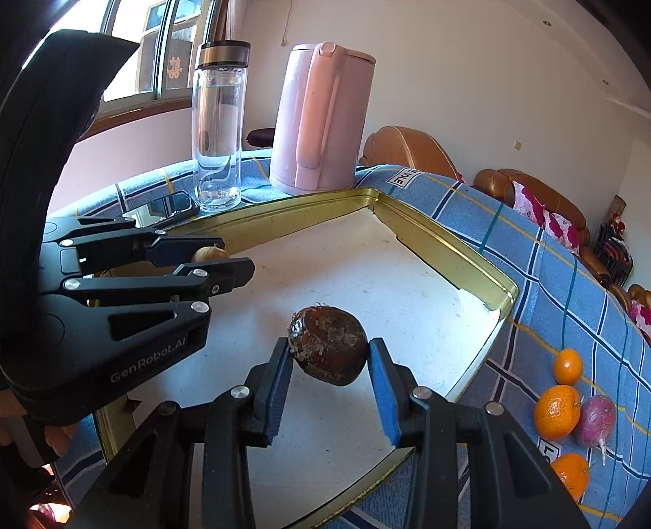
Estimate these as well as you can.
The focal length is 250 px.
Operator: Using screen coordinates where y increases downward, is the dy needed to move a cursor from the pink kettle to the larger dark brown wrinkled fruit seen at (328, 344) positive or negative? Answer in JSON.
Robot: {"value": "positive"}
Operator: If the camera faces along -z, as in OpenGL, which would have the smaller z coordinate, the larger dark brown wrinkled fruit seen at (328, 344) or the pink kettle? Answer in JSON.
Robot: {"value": "the pink kettle"}
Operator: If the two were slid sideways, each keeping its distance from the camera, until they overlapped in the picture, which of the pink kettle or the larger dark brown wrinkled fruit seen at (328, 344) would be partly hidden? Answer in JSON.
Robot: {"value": "the pink kettle"}
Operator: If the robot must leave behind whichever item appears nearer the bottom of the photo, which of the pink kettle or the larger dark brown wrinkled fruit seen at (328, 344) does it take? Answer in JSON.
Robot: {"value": "the pink kettle"}
